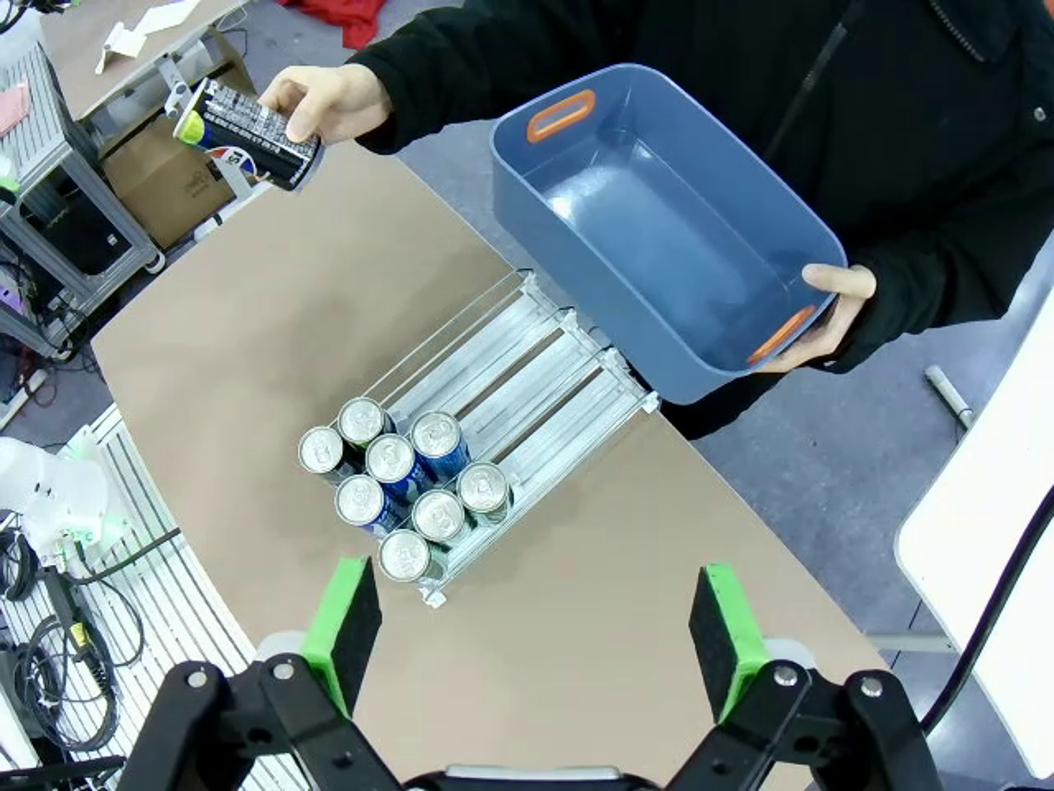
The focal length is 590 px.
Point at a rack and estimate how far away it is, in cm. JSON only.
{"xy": [536, 394], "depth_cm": 75.7}
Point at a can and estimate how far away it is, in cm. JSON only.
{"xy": [224, 122], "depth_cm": 38.7}
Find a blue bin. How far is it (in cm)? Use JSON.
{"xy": [643, 205], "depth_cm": 56.5}
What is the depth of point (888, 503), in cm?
164.3
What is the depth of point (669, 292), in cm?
54.0
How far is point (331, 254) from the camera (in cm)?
83.6
